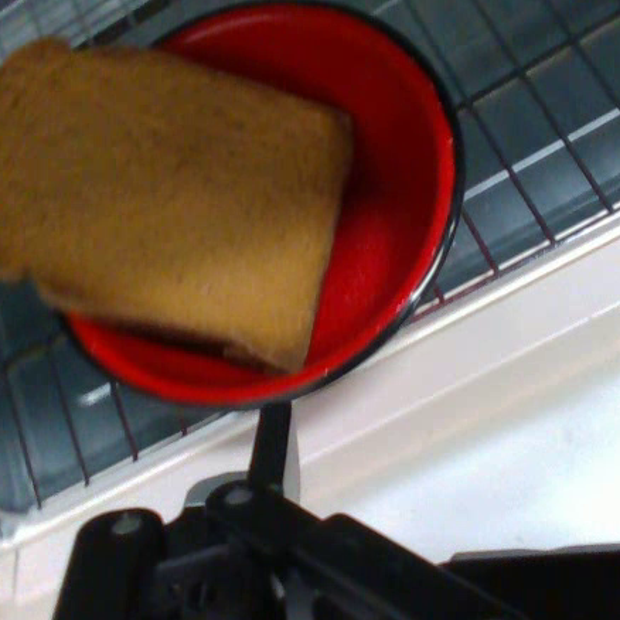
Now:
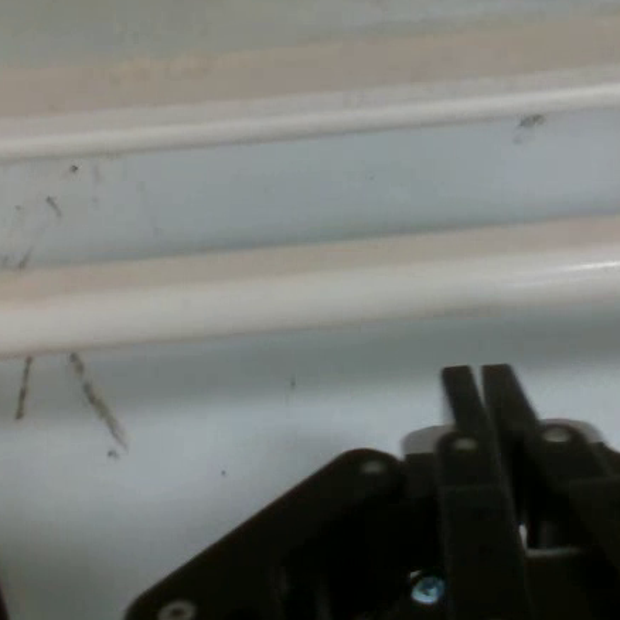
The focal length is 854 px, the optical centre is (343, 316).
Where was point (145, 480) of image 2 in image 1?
out of view
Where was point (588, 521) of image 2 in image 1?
on the gripper
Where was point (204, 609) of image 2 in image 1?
on the gripper
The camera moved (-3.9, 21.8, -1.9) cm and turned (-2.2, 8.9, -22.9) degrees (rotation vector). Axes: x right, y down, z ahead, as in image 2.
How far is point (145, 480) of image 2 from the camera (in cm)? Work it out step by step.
Same point in image 1: out of view, so can't triangulate
Depth ≈ 29.6 cm
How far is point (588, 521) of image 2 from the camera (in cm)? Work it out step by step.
Same point in image 1: it moves with the camera, so can't triangulate
Depth ≈ 11.4 cm
